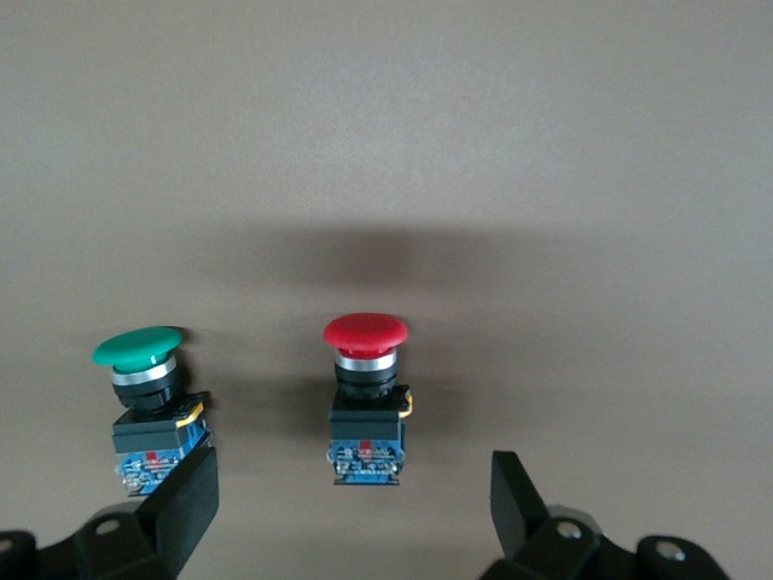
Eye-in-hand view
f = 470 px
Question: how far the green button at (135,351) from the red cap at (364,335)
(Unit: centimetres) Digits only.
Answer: 10.5

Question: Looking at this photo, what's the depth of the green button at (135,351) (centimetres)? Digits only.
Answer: 21.2

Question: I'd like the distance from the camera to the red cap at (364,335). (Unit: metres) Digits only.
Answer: 0.212

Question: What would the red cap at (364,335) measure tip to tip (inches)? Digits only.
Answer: 1.5

